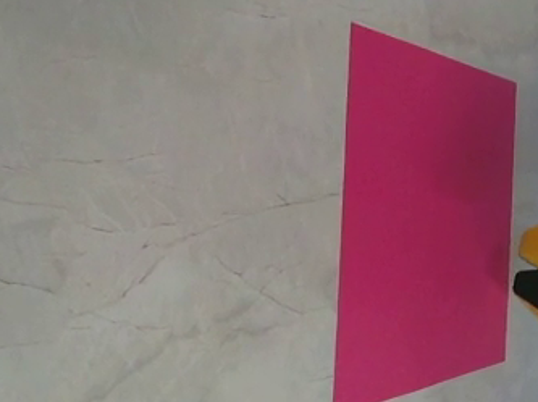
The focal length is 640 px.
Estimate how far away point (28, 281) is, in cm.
19.7
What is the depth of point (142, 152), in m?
0.23
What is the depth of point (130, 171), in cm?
22.2
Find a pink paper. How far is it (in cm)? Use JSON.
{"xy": [428, 131], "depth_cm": 35.7}
